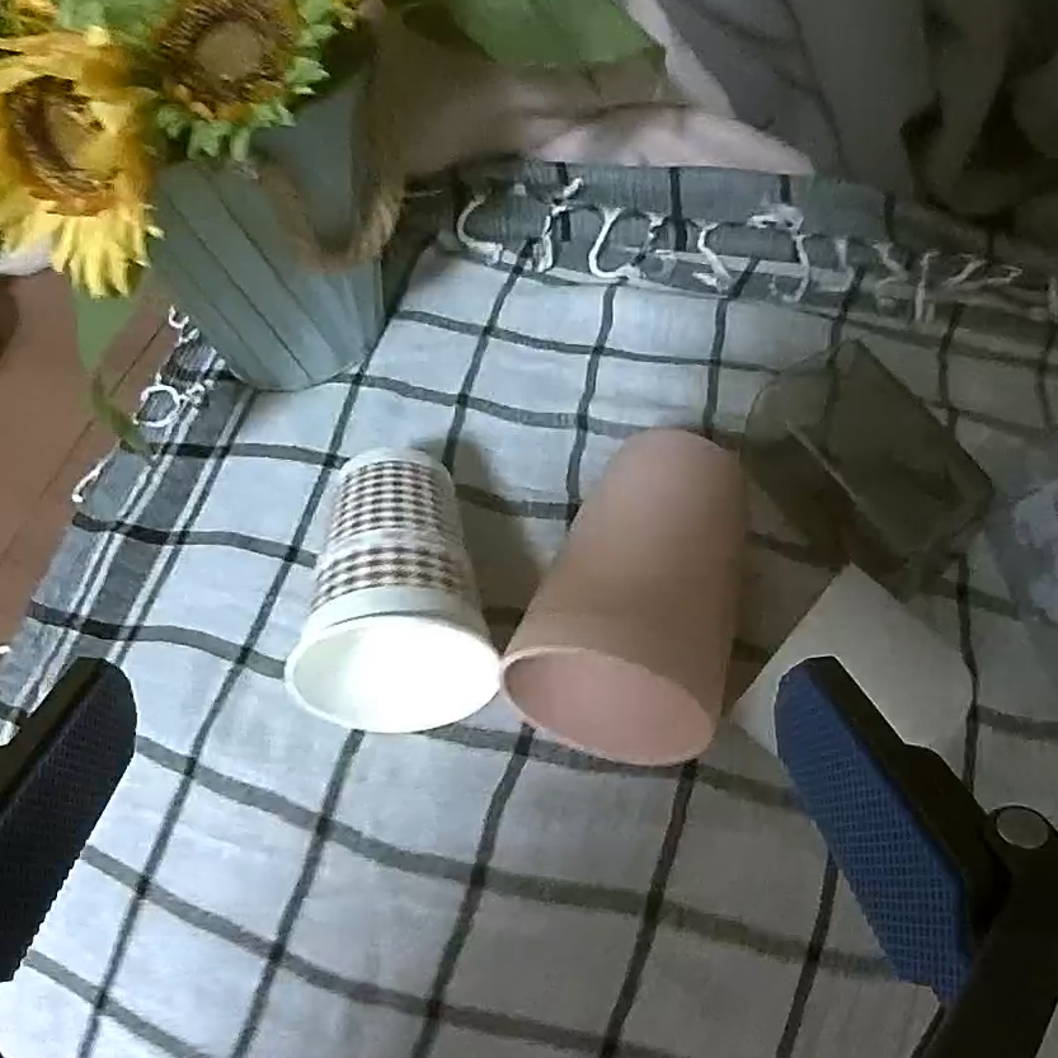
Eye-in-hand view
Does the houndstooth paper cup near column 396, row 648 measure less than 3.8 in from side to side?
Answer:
yes
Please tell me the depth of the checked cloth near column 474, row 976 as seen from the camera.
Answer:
around 8.6 in
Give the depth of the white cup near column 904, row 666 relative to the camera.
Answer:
around 8.1 in
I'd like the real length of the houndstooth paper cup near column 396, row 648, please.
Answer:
around 4.0 in
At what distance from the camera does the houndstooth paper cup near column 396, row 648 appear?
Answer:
around 10.0 in
